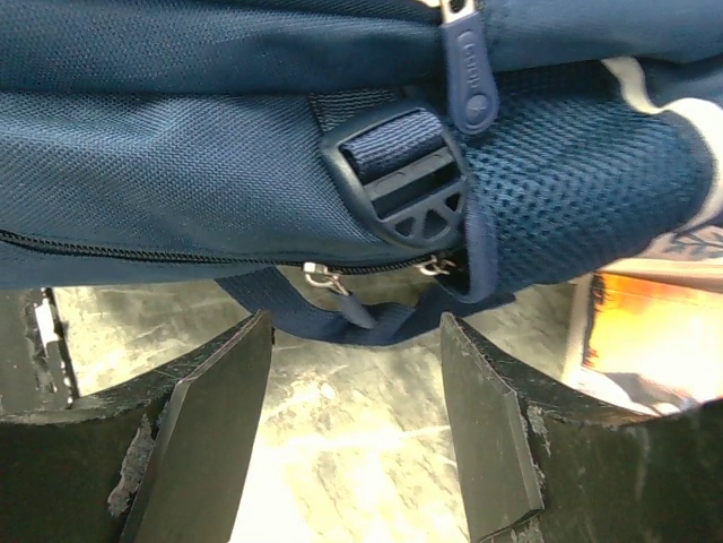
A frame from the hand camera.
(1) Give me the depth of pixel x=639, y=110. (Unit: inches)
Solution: 4.8in
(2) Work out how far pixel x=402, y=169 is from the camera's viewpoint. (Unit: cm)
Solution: 11.7cm
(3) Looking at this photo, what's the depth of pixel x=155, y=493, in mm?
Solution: 70mm
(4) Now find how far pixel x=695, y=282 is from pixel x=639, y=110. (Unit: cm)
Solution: 11.2cm
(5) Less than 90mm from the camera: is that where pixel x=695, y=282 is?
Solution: nope
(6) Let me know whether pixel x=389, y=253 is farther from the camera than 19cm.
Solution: nope
